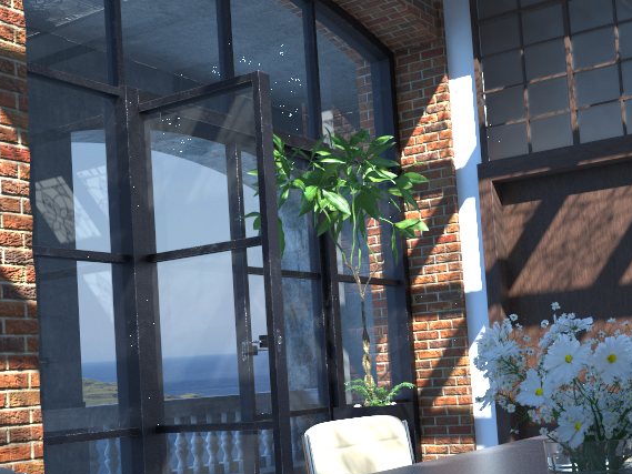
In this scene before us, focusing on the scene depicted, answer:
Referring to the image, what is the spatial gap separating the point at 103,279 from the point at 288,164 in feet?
3.86

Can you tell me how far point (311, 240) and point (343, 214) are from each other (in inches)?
10.3

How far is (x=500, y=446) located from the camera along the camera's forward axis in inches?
114

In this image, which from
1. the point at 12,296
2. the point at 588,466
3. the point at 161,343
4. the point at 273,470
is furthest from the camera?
the point at 161,343

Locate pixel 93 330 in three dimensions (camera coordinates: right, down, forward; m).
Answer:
(-1.03, 0.44, 4.60)

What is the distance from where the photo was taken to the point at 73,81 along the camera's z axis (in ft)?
15.4

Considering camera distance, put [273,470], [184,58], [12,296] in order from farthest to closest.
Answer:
[184,58], [273,470], [12,296]

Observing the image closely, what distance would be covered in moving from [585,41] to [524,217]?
46.9 inches

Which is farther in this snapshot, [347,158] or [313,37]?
[313,37]

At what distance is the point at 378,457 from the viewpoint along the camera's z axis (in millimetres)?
2912

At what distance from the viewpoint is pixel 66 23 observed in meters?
4.75

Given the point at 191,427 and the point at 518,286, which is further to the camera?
the point at 518,286

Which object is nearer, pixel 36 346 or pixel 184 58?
pixel 36 346

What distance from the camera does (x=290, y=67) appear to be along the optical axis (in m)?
6.23

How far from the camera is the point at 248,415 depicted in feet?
14.6

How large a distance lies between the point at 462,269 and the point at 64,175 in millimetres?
3111

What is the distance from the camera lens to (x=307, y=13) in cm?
647

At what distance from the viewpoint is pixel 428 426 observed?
6.77 meters

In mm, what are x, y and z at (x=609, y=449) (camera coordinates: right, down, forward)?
(356, 257, 1168)

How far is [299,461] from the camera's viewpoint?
575cm

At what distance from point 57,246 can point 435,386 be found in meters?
3.18

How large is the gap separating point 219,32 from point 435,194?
2.03m

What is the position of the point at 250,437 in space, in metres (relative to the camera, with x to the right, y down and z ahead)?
(-0.30, 0.91, 4.43)
